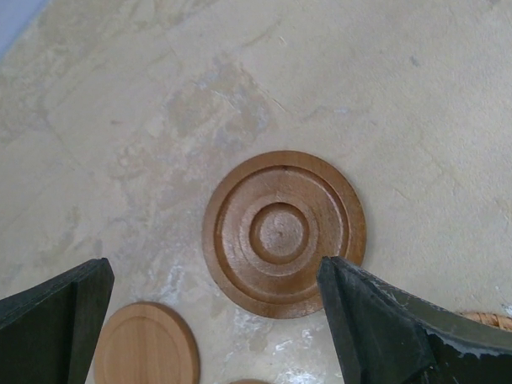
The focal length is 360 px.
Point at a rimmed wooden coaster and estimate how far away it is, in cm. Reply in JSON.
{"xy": [283, 219], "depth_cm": 24.3}
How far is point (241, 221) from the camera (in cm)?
25.0
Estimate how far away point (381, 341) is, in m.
0.095
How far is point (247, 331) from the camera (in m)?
0.243
